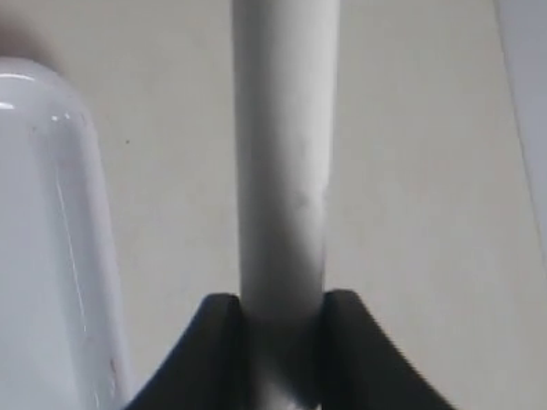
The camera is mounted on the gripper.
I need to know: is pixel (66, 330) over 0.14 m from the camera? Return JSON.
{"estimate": true}

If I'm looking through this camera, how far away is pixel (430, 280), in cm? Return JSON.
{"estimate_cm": 43.7}

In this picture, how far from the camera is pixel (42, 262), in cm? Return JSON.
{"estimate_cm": 25.9}

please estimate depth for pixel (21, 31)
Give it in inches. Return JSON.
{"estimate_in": 9.3}

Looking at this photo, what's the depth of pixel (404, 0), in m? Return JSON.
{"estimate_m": 0.368}

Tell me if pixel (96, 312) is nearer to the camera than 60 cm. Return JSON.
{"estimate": true}

